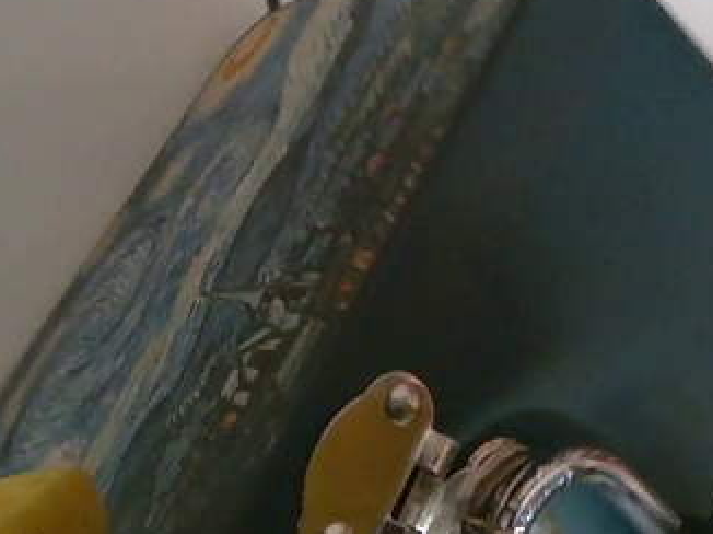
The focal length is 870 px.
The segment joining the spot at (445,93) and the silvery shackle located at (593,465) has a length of 5.1 cm.
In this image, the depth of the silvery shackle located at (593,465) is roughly 10.8 cm.
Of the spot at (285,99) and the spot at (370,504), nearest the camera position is the spot at (370,504).
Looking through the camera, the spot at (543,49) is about 11.0 cm away.
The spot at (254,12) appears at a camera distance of 22.6 cm.
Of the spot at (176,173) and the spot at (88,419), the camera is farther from the spot at (176,173).
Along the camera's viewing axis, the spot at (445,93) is 11.0 cm out.
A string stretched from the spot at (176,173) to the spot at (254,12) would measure 5.8 cm.
